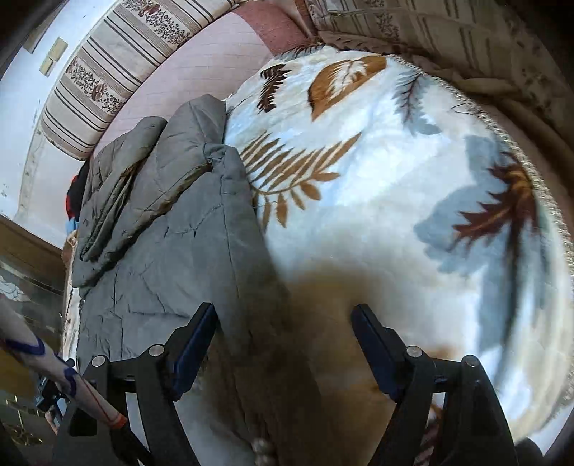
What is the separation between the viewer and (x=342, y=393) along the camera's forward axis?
11.2 centimetres

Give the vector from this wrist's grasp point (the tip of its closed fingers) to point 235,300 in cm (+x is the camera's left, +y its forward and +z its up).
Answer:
(2.9, -0.4, 0.5)

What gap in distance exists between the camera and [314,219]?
170mm

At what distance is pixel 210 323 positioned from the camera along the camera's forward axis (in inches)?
4.24

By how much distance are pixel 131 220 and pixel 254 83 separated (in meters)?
0.35

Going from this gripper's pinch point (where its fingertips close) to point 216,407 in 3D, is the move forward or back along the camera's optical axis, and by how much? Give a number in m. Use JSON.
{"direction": "back", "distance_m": 0.023}

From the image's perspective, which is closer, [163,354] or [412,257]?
[163,354]

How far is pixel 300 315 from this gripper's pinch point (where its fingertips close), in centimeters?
2.0

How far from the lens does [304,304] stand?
14.6cm

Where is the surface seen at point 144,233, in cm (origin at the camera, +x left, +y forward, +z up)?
(19.0, 25.8, 1.8)

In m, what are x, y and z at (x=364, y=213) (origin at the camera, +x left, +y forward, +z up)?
(-0.058, 0.150, 0.025)

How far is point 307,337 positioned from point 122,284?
0.26 metres

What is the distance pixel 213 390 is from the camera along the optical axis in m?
0.11

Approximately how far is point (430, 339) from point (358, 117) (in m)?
0.21

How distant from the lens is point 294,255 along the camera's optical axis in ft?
0.54

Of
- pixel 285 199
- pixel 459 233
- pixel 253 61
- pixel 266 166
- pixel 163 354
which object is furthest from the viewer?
pixel 253 61

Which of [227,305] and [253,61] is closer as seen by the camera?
[227,305]

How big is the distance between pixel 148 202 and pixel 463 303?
330mm

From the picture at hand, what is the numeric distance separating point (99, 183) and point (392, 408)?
1.730 feet

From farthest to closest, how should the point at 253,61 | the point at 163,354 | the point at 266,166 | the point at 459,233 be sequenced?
the point at 253,61 > the point at 266,166 > the point at 459,233 > the point at 163,354

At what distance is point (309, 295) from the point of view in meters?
0.15

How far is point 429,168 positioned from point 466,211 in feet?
0.15

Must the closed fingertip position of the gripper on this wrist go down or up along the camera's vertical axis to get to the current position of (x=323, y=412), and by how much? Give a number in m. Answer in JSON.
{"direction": "down", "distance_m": 0.067}

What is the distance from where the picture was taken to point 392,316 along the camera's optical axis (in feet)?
0.38

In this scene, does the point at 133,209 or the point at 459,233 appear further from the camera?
the point at 133,209

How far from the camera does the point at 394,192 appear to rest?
14.4 cm

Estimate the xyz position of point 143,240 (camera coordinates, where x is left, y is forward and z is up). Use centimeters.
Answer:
(18.8, 25.2, 0.9)
